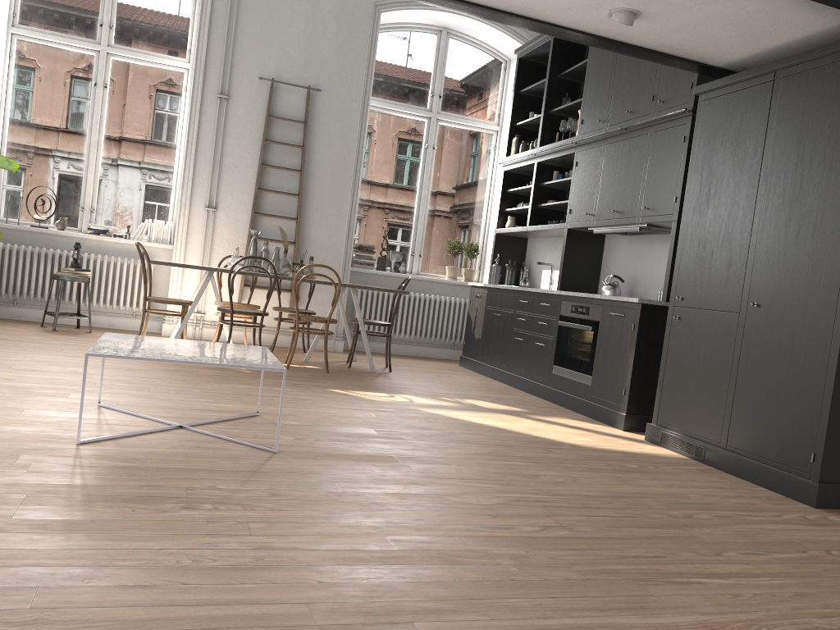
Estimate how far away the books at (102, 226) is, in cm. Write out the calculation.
Endpoints: (88, 226), (117, 227)
Actual size ~ 30.1 cm
Apparent size = sqrt((117 - 88)**2 + (227 - 226)**2) = 29 px
Focal length ~ 730 px
Distance from the camera = focal length * actual size / apparent size = 730 * 30.1 / 29 = 757.7 cm
